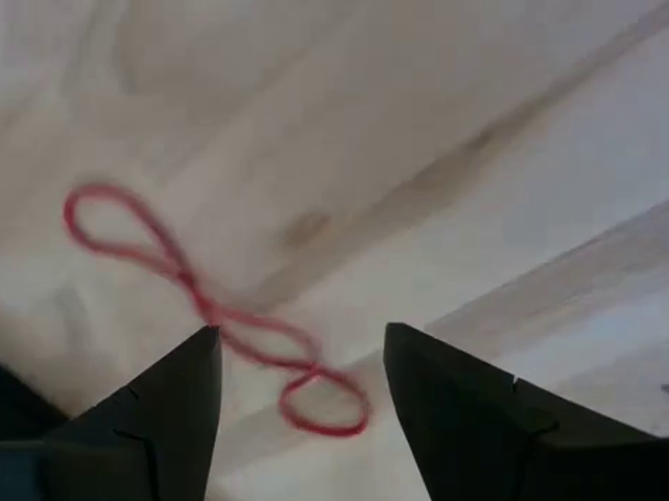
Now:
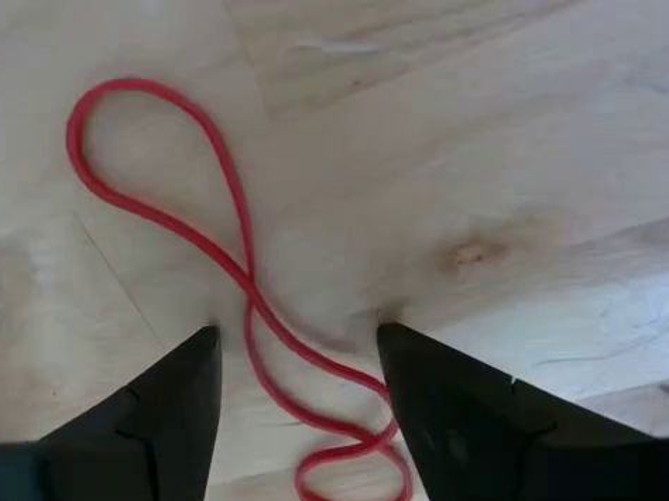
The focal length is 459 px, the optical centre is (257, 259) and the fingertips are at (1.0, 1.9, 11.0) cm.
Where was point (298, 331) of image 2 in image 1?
[235, 304]
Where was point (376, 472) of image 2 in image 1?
[331, 397]
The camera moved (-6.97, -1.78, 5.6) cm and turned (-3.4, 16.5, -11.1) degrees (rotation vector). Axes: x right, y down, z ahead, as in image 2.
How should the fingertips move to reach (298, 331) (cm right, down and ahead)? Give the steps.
Match in image 1: (235, 304)
Lens distortion: small
With the camera's turn undone = (235, 304) rotated by (3.4, -16.5, 11.1) degrees = (92, 260)
Disparity in x = 92 - 298 = -206 px
Pixels from centre = 92 - 257 = -165 px
Depth = (focal length * move right - pixels from centre * move ahead) / disparity = (459 * (-6.97) - (-165) * 5.6) / (-206) = (-3199.23 - (-924)) / (-206) = -2275.23 / (-206) = 11.0 cm
Right of the camera = (x - centre x) * depth / focal length = (298 - 257) * 11.0 / 459 = 1.0 cm
Down from the camera = (y - centre y) * depth / focal length = (331 - 259) * 11.0 / 459 = 1.7 cm
From the fingertips = (right, down, depth) - fingertips = (1.0, 1.7, 11.0) - (1.0, 1.9, 11.0) = (0.0, -0.2, 0.0) cm
Between the fingers? yes
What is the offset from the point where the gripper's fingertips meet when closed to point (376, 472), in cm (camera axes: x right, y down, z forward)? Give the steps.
Match in image 1: (331, 397)
Lens distortion: small
With the camera's turn undone = (331, 397) rotated by (3.4, -16.5, 11.1) degrees = (173, 367)
Disparity in x = 173 - 376 = -203 px
Pixels from centre = 173 - 257 = -84 px
Depth = (focal length * move right - pixels from centre * move ahead) / disparity = (459 * (-6.97) - (-84) * 5.6) / (-203) = (-3199.23 - (-470.4)) / (-203) = -2728.83 / (-203) = 13.4 cm
Right of the camera = (x - centre x) * depth / focal length = (376 - 257) * 13.4 / 459 = 3.5 cm
Down from the camera = (y - centre y) * depth / focal length = (472 - 259) * 13.4 / 459 = 6.2 cm
From the fingertips = (right, down, depth) - fingertips = (3.5, 6.2, 13.4) - (1.0, 1.9, 11.0) = (2.5, 4.3, 2.4) cm
Between the fingers? no
